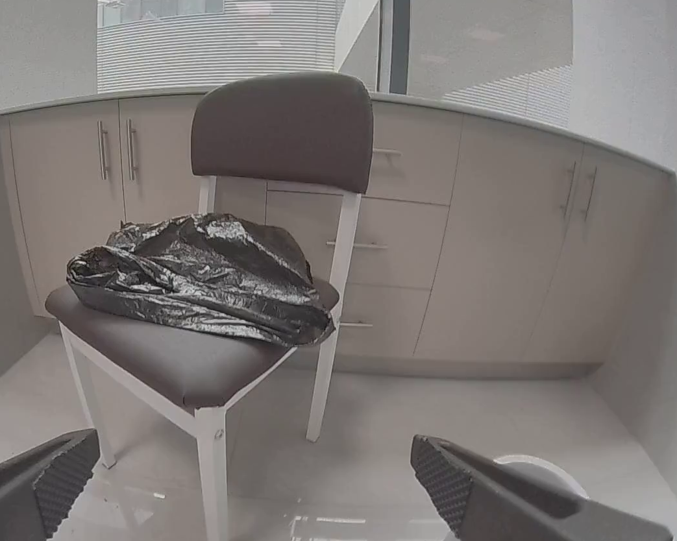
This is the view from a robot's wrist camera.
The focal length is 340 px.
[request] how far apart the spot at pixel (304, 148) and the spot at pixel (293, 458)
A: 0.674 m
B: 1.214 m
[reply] A
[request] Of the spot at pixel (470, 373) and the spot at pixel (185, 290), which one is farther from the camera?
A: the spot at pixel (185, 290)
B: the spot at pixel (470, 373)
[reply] B
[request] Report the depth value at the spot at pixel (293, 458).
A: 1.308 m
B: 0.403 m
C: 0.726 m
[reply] C
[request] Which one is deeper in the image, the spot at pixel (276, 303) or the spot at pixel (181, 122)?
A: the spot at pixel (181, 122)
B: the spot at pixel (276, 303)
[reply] A
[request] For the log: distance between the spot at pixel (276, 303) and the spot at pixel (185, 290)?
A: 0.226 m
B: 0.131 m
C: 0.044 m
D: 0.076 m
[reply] B
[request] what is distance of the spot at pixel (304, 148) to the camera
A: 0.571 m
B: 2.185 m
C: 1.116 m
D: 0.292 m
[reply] A
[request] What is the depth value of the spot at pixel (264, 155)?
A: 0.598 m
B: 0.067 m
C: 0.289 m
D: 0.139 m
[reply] A
